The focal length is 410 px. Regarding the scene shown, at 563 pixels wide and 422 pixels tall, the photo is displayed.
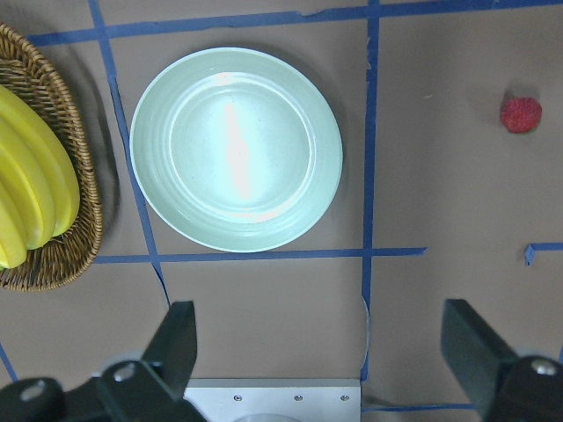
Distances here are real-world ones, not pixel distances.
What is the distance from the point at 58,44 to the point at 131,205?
0.539 feet

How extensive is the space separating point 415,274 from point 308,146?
0.627 ft

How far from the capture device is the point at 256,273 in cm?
46.4

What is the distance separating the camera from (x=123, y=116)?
39.5 centimetres

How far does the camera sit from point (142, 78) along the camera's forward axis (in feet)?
1.240

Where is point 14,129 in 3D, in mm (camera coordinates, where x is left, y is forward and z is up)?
(235, 352, 69)

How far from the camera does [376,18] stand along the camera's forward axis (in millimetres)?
346

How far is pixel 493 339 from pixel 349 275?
1.139 feet

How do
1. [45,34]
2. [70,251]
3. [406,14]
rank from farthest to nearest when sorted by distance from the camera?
[70,251] > [45,34] > [406,14]

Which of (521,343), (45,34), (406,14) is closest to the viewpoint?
(406,14)

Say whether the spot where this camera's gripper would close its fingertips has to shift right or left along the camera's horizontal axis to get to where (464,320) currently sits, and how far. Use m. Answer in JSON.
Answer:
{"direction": "right", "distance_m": 0.043}

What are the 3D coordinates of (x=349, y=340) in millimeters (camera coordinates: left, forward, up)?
(-75, 499, -159)

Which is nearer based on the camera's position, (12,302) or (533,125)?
(533,125)

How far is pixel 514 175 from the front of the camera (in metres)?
0.399

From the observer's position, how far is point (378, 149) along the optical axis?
15.55 inches

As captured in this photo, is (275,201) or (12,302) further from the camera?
(12,302)

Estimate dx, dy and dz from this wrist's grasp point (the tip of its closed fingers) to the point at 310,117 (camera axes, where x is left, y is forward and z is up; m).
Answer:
(-0.009, 0.212, 0.122)

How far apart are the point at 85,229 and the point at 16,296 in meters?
0.166

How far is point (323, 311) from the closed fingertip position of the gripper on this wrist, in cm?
33.5

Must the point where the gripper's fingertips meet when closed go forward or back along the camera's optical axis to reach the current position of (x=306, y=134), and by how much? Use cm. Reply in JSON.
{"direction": "forward", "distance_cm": 22.3}

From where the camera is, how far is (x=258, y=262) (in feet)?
1.501

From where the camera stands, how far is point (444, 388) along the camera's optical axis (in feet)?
1.724

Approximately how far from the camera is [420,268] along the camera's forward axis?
0.450m

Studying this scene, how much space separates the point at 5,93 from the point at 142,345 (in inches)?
12.85

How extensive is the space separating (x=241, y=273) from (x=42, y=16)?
12.25 inches

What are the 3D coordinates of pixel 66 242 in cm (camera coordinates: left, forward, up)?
(24.0, 44.5, -3.5)
